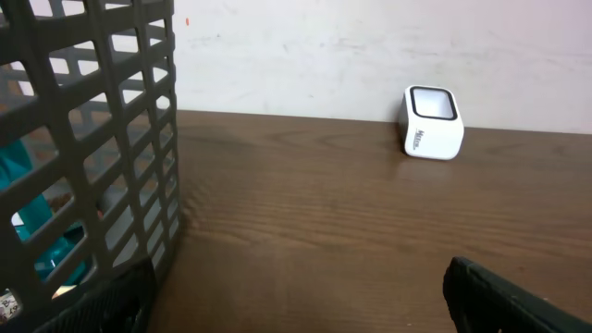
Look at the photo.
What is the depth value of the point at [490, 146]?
54.6 centimeters

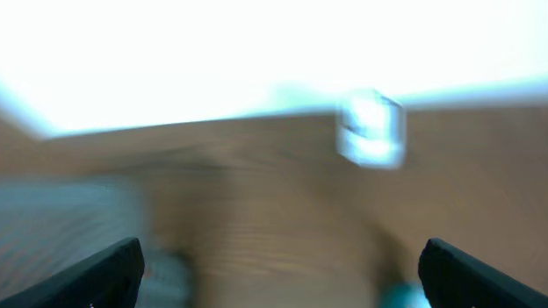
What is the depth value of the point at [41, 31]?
50.8 centimeters

